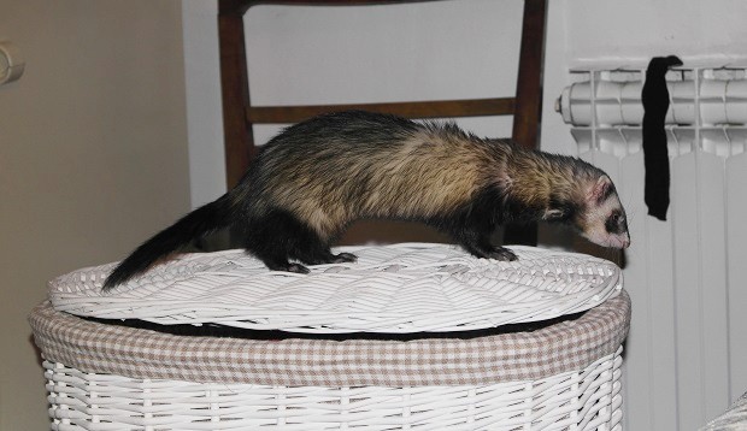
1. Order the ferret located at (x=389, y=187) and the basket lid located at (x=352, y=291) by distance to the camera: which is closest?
basket lid
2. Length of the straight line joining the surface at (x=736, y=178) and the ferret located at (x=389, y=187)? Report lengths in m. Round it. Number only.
0.4
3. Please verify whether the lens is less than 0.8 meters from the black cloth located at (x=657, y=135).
No.
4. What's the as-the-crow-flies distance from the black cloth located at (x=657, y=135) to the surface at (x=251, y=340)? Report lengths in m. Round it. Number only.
0.7
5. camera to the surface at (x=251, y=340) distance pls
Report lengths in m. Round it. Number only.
1.2
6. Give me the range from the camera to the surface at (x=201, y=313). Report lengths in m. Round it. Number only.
1.2
